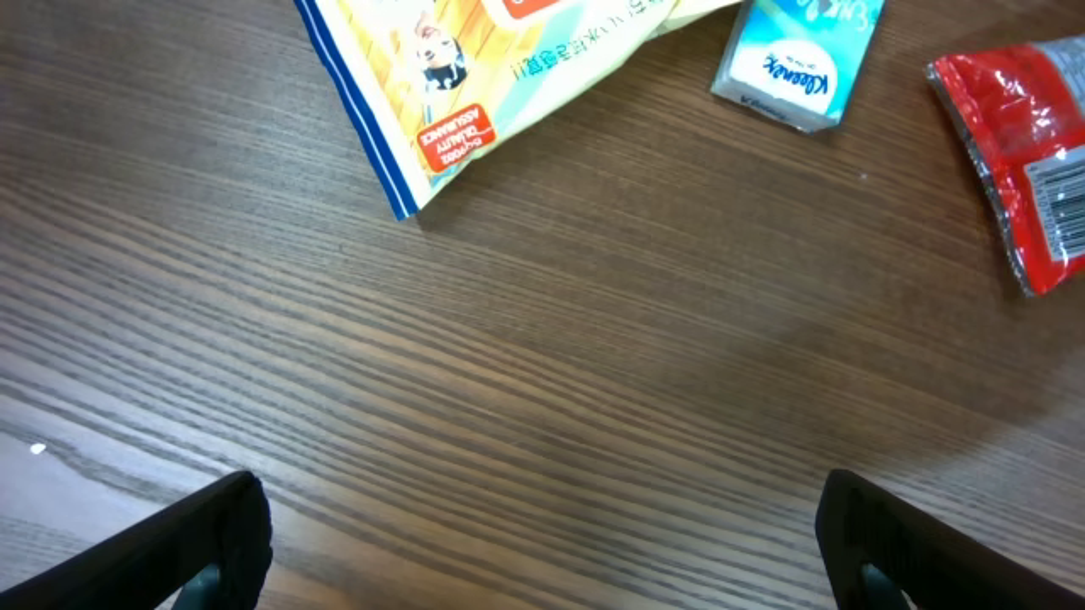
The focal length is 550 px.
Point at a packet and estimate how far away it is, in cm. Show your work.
Pixel: (1011, 90)
Endpoints: (1005, 49), (1040, 294)
Size in the image = sqrt((1040 - 1005)**2 + (294 - 49)**2) = 247 px
Physical size ~ 11.2 cm
Distance = focal length * physical size / size in the image = 550 * 11.2 / 247 = 24.9 cm
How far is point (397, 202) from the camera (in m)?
0.223
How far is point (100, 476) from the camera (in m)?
0.249
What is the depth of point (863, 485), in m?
0.084
